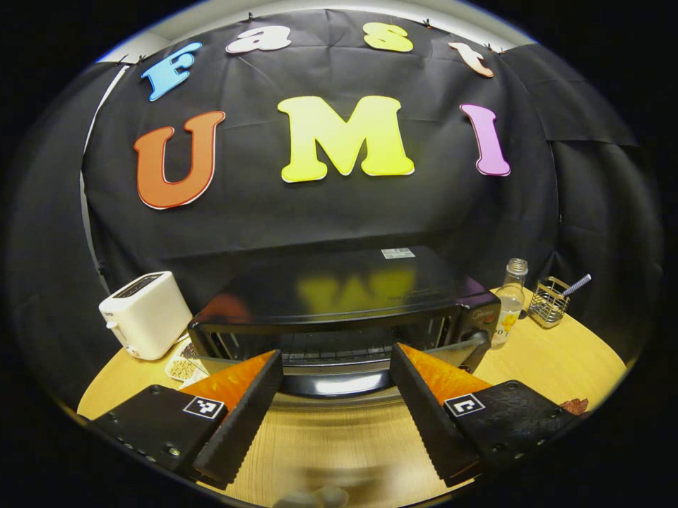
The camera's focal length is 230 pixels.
<question>between the spot at pixel x=389, y=109 and the oven seen at x=340, y=311 which is further from camera
Use a full sentence.</question>
<answer>Comparing the oven seen at x=340, y=311 and the spot at pixel x=389, y=109, the more distant object is the spot at pixel x=389, y=109.</answer>
<question>Camera distance of the spot at pixel x=502, y=196? No need to be exact. Use a full sentence.</question>
<answer>The depth of the spot at pixel x=502, y=196 is 54 cm.</answer>
<question>Distance of the spot at pixel x=297, y=121 from the lens? No need to be exact. Use a full sentence.</question>
<answer>The spot at pixel x=297, y=121 is at a depth of 45 cm.</answer>
<question>how far between the spot at pixel x=311, y=202 and the oven seen at x=340, y=311
No need to be exact. Use a full sentence.</question>
<answer>The Euclidean distance from the spot at pixel x=311, y=202 to the oven seen at x=340, y=311 measures 37 cm.</answer>
<question>is the camera less than 5.8 cm away from the spot at pixel x=347, y=394</question>
<answer>no</answer>
<question>Judging by depth only, is the spot at pixel x=324, y=120 nearer to the viewer than the spot at pixel x=466, y=280?</question>
<answer>no</answer>
